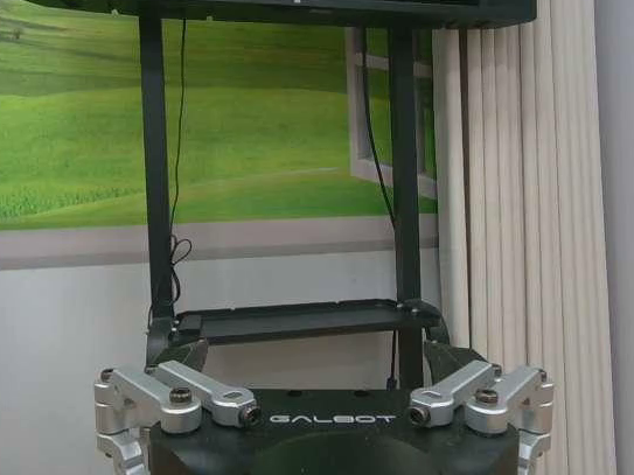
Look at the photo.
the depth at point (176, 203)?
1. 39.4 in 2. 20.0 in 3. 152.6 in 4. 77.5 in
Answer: 1
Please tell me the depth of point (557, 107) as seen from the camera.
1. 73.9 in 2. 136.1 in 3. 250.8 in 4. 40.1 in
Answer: 4
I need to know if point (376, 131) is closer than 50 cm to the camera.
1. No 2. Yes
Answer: 1
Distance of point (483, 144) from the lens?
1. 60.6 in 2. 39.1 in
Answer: 2
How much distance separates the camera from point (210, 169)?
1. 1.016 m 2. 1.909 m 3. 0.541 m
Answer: 1
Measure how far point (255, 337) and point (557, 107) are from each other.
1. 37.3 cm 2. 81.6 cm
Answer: 2
